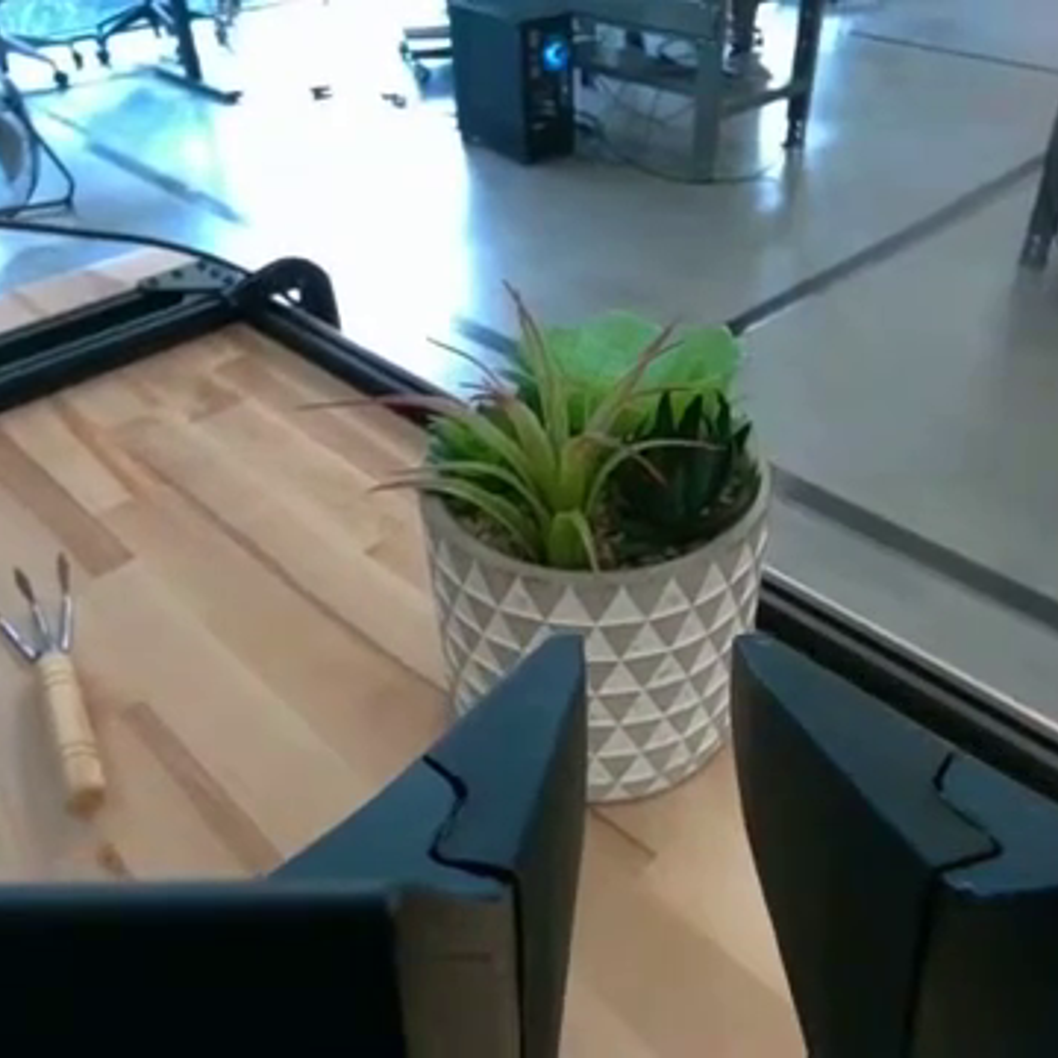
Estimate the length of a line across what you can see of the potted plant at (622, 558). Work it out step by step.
Physical size ≈ 12.1 cm
Edge pixels: (424, 525), (757, 581)
Size in the image = sqrt((757 - 424)^2 + (581 - 525)^2) = 338 px
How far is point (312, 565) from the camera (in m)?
0.502
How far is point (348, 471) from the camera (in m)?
0.566
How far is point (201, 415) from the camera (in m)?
0.615
